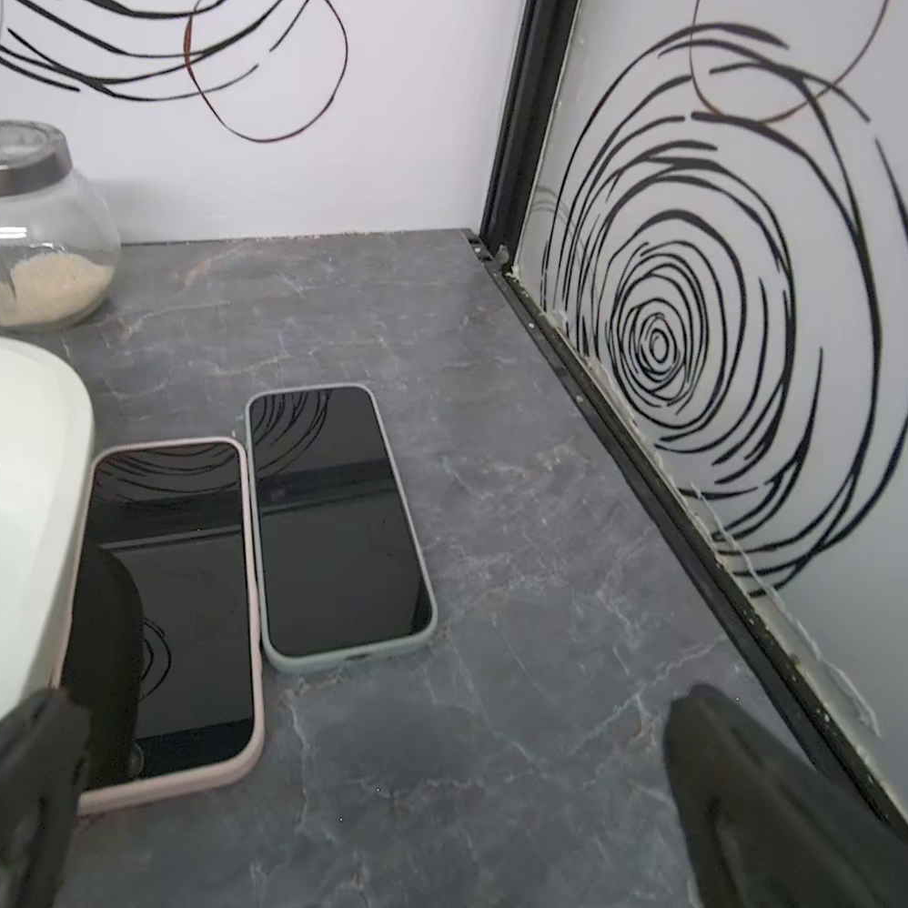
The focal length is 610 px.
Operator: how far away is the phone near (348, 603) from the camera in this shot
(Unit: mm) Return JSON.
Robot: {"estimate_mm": 261}
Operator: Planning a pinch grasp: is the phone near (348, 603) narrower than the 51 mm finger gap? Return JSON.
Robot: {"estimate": false}
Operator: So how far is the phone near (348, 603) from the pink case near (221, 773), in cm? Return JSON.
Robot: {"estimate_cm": 7.5}
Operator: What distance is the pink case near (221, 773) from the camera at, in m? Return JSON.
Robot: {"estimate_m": 0.210}
